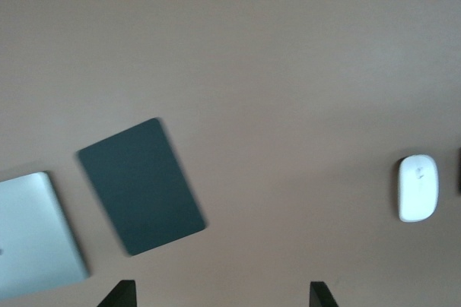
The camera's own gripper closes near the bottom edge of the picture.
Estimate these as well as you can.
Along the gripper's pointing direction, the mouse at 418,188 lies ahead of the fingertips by 0.32 m.
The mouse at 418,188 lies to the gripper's right.
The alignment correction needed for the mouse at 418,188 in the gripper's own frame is 0.30 m right and 0.03 m up.
